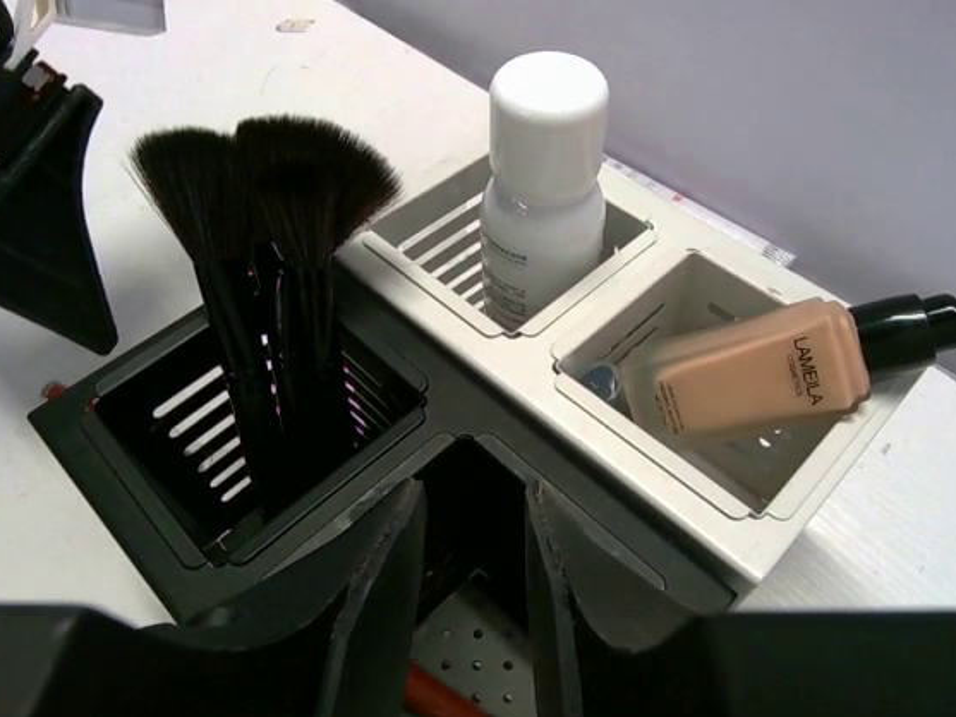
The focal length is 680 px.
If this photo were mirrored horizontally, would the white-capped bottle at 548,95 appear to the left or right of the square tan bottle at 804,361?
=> right
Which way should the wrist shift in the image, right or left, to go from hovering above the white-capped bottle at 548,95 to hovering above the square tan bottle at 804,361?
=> right
